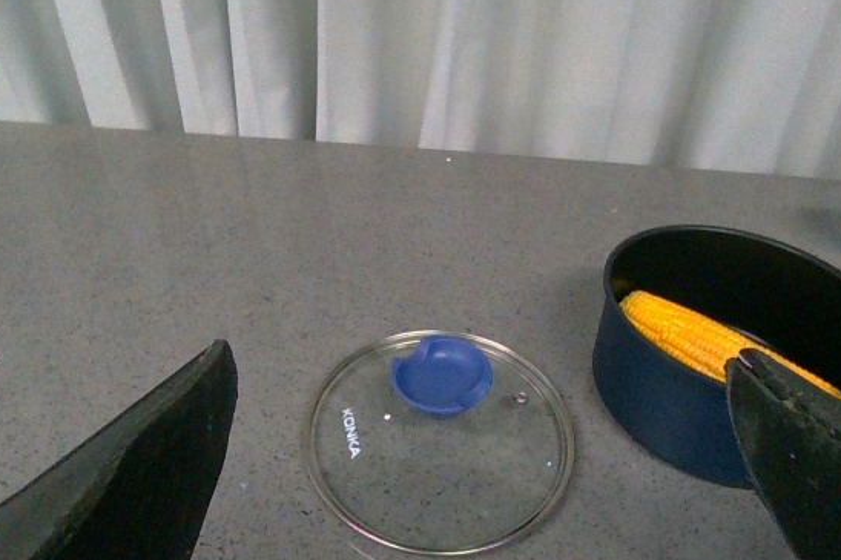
[request] Would the corn be left of centre in a horizontally flipped copy of this image?
[reply] yes
[request] Rotate this picture by 180°. Which side is the lid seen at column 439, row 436 on relative to the corn, left or right?
[reply] right
